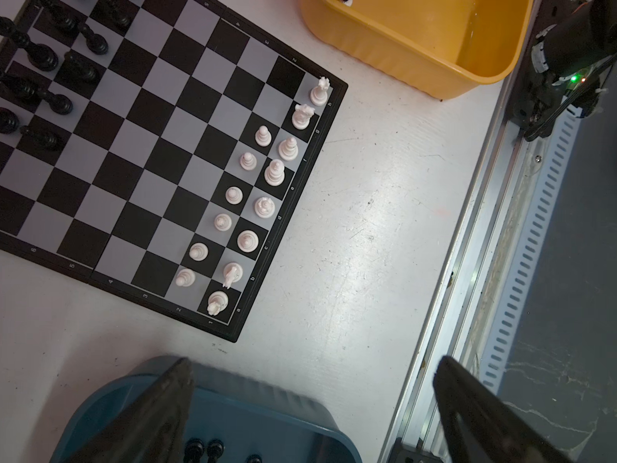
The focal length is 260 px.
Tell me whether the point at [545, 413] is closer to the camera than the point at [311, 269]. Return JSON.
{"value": false}
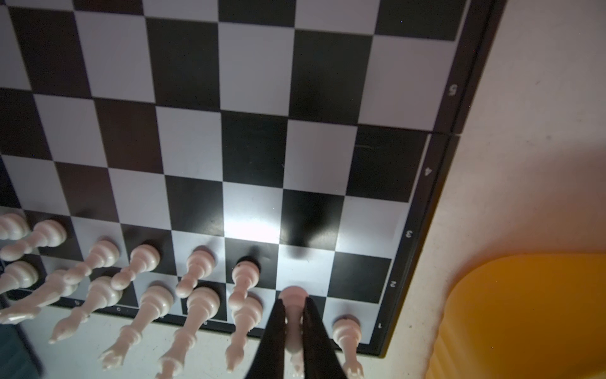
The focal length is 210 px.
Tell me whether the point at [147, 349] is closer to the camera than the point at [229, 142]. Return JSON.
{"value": false}
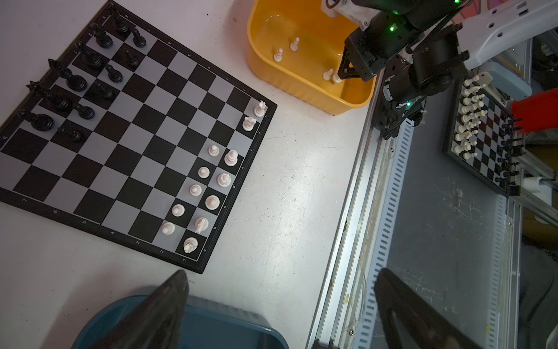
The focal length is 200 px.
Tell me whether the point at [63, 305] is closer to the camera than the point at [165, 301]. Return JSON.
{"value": false}
